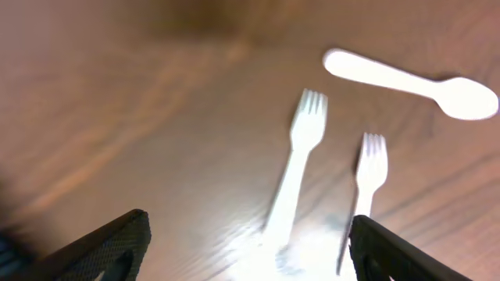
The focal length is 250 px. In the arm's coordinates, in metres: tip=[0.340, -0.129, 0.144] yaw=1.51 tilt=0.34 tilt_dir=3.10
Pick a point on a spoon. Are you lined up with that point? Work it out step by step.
Spoon: at (466, 98)
Going straight down, the gripper lands at: (249, 160)
Offset right in the picture ≈ 0.207 m
Offset up in the picture ≈ 0.063 m
Picture right, in the arm's axes = (cos(yaw), sin(yaw)) = (cos(1.51), sin(1.51)) = (0.061, 0.998)
Picture up, in the arm's axes = (-sin(yaw), cos(yaw)) = (-0.998, 0.061)
Move = offset right × picture right + offset up × picture up = 0.207 × (0.061, 0.998) + 0.063 × (-0.998, 0.061) = (-0.050, 0.210) m
Target = tip + move = (0.340, -0.129) + (-0.050, 0.210) = (0.290, 0.081) m
Length of the move = √((-0.050)² + 0.210²) = 0.216 m
Lined up (within 0.02 m)? 0.216 ≥ 0.02, so no
